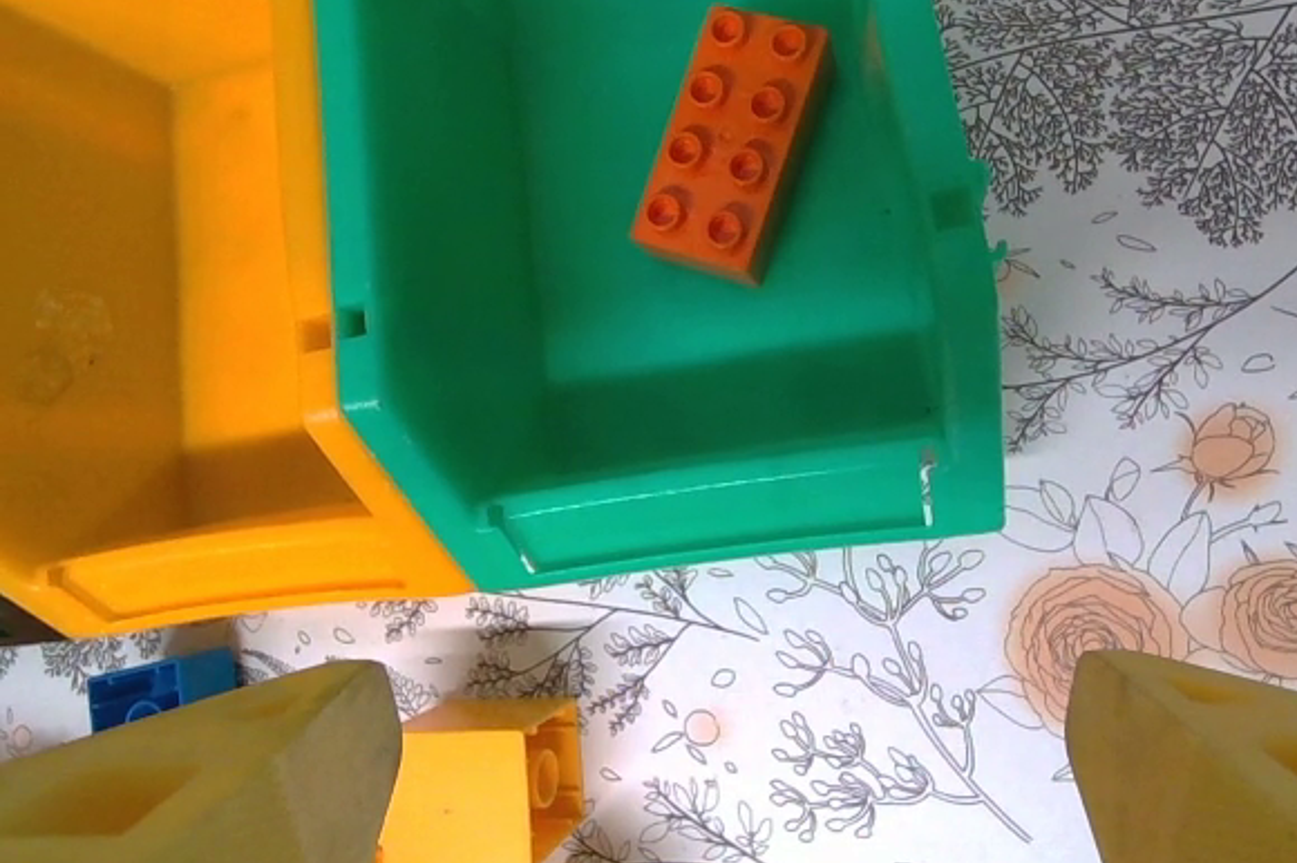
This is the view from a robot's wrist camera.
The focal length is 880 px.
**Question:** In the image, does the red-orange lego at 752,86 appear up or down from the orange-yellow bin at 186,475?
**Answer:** up

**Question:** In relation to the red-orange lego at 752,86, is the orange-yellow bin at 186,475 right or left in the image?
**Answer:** left

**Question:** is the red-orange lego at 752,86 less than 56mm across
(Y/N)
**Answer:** Y

